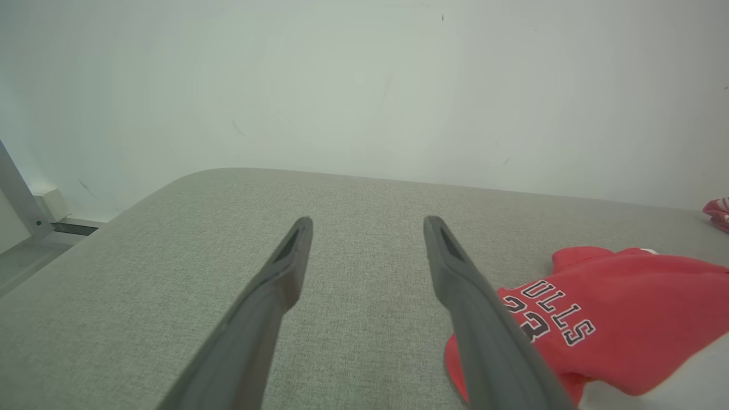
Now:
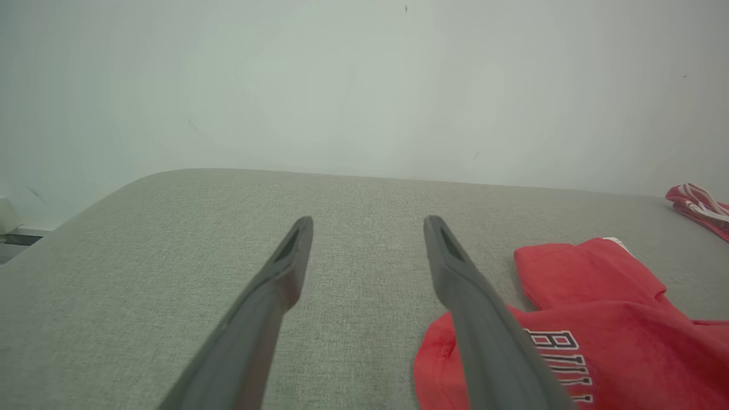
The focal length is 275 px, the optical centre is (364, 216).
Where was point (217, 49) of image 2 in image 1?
[260, 56]
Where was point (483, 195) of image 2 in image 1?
[516, 202]
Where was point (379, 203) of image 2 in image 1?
[414, 206]
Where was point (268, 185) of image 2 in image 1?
[308, 186]
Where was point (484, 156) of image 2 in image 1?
[515, 163]
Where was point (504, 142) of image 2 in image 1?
[536, 150]
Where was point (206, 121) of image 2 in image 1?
[246, 123]
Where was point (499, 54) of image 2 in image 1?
[534, 62]
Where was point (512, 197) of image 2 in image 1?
[546, 205]
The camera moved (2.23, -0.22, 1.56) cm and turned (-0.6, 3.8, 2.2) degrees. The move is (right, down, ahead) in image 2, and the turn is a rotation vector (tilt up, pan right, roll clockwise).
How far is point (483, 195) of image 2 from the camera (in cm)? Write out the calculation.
Same point in image 1: (516, 202)
Lens distortion: small
Corrected for the turn = (516, 202) rotated by (0.6, -3.8, -2.2) degrees = (492, 194)
Parallax in x = 492 − 483 = 9 px, too small to triangulate
Estimated depth ≈ 39.1 cm
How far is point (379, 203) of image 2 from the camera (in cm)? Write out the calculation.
Same point in image 1: (414, 206)
Lens distortion: small
Corrected for the turn = (414, 206) rotated by (0.6, -3.8, -2.2) degrees = (395, 202)
Parallax in x = 395 − 379 = 16 px
Pixels from centre = 395 − 364 = 31 px
Depth = (focal length × move right − pixels from centre × move ahead) ÷ parallax = (275 × 2.23 − 31 × 1.56) ÷ 16 = (613.25 − 48.36) ÷ 16 = 564.89 ÷ 16 = 35.3 cm
